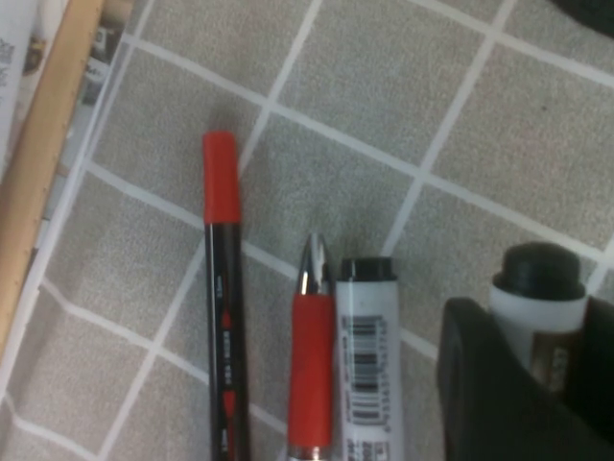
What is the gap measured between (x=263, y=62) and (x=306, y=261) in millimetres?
59

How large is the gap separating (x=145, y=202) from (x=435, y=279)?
8.9 cm

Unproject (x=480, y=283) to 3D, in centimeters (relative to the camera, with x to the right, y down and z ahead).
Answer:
(4.7, 1.2, 15.0)

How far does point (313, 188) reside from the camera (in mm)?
163

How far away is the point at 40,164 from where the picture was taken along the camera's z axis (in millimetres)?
172

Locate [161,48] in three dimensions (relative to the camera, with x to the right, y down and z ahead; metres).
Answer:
(-0.042, -0.057, 0.177)

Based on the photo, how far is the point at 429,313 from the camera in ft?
0.50

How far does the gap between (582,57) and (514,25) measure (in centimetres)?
1.9

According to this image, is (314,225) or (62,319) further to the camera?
(62,319)

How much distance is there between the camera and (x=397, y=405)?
142 mm

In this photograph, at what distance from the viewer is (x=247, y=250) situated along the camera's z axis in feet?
0.55

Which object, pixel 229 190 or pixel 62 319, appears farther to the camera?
pixel 62 319

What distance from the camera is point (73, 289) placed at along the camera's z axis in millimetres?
183

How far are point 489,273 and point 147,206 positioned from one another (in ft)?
0.33

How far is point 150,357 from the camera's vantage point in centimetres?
17.5

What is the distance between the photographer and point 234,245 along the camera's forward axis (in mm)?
163
